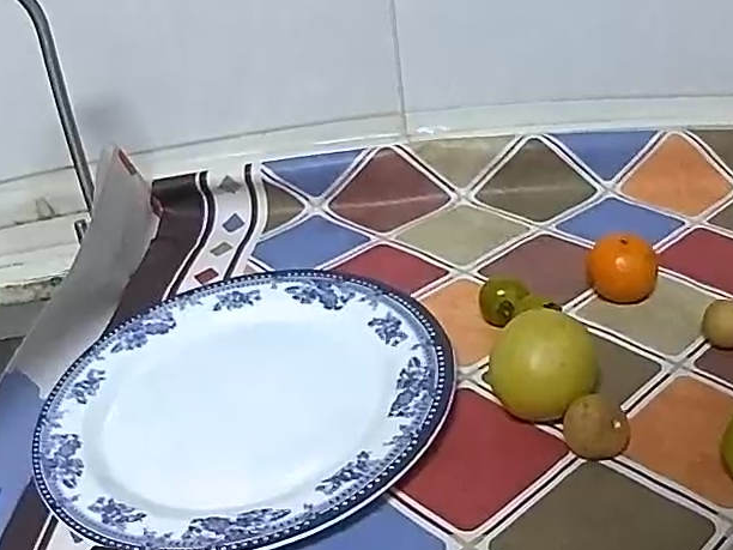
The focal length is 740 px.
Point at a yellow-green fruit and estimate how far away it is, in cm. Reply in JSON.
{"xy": [543, 364], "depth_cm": 32.1}
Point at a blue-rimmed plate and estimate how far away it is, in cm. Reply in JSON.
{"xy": [246, 413], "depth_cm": 35.9}
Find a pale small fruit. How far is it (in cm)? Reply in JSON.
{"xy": [727, 324], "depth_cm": 36.7}
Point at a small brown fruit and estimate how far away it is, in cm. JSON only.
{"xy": [597, 427], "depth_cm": 30.9}
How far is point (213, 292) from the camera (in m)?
0.442
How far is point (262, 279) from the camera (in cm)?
44.8
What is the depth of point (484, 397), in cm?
36.1
